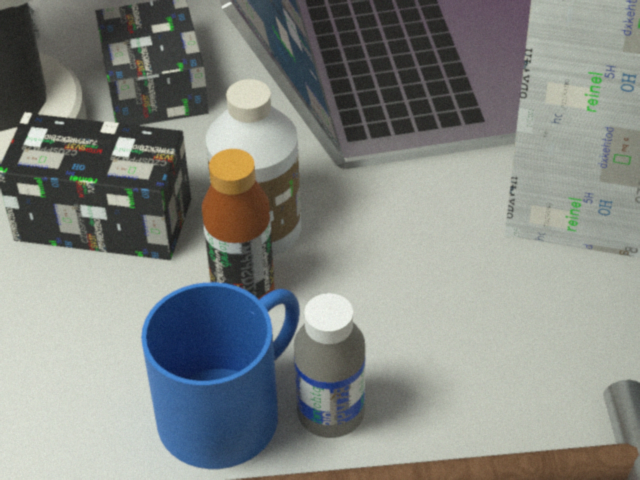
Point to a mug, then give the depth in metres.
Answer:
[209,350], 0.971 metres

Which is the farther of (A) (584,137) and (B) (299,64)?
(B) (299,64)

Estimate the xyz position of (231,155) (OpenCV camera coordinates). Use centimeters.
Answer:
(-5.9, -5.6, 95.0)

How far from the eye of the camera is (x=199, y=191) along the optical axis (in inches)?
43.61

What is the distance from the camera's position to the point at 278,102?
1.174 metres

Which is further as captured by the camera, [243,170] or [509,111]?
[509,111]

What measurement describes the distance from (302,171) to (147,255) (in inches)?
5.68

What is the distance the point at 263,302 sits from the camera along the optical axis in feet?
3.040

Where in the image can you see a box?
(152, 62)

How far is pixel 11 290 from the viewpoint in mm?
1044

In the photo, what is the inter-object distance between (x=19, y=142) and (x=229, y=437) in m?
0.284

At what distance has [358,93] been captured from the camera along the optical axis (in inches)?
45.69

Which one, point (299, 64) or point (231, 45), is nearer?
point (299, 64)

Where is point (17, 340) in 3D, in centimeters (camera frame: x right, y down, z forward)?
(-21.3, 7.1, 101.3)

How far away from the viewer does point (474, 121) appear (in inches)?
44.71

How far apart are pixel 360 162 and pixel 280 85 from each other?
0.356 feet

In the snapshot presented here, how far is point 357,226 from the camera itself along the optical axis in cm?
108.0

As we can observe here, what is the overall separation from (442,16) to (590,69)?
1.008 feet

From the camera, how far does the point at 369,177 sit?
3.656ft
